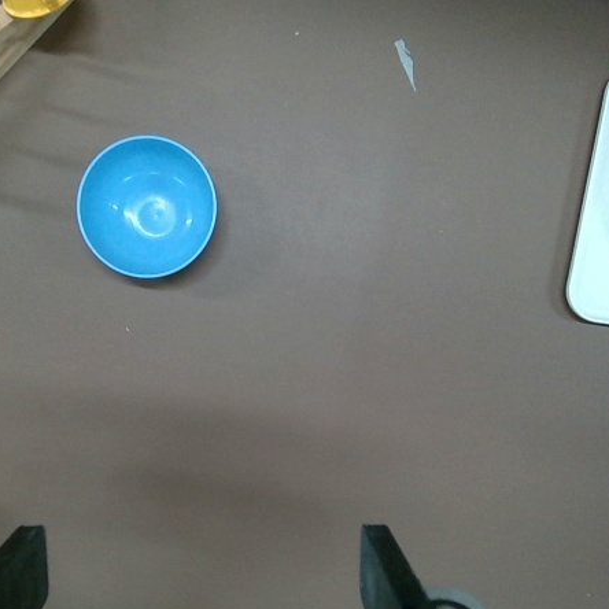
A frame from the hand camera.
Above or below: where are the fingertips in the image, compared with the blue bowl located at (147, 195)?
In the image, the fingertips are below the blue bowl located at (147, 195).
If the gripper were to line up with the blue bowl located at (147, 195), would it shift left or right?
Left, that's it.
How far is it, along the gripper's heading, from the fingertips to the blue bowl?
392 mm more.
